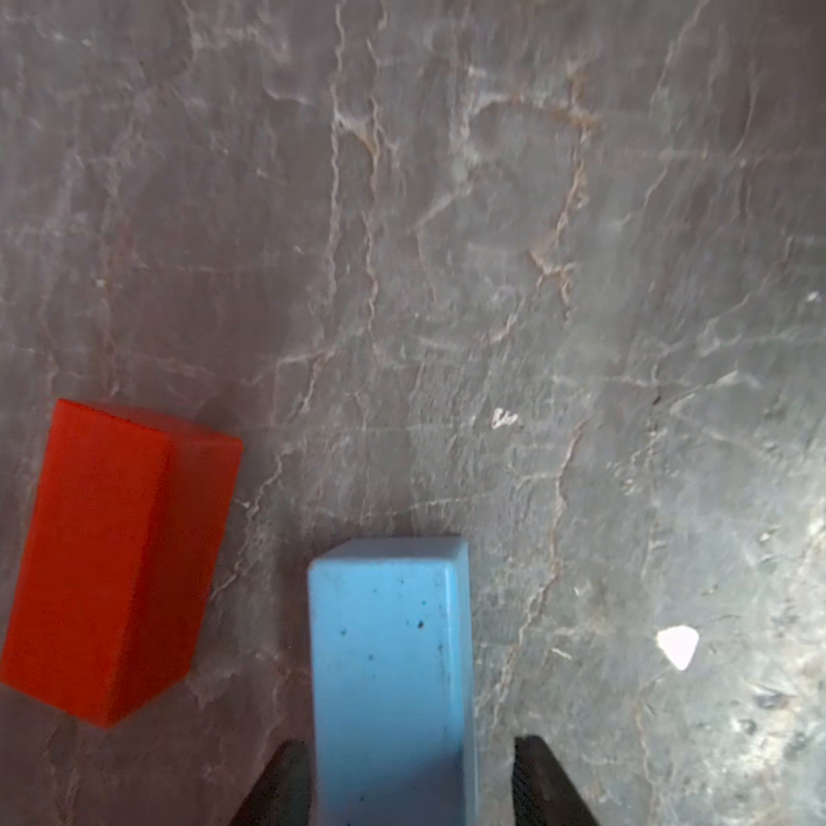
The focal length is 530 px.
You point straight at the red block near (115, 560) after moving 60 mm left and 23 mm up.
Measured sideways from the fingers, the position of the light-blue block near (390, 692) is 4 mm left.
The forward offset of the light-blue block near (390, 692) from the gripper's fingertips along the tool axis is 8 mm.
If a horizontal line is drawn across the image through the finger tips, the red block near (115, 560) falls above it.
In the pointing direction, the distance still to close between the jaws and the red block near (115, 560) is 26 mm.
